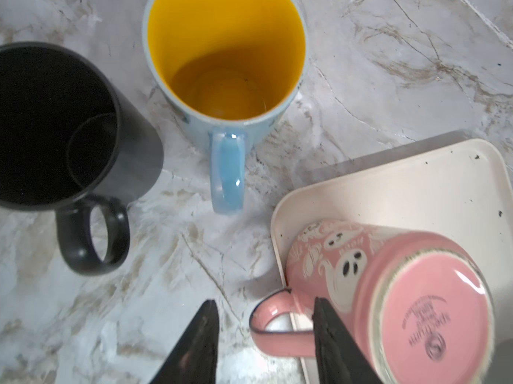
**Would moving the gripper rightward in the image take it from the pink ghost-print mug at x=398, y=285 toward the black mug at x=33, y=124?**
No

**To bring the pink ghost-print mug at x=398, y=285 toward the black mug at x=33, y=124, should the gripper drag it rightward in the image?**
No

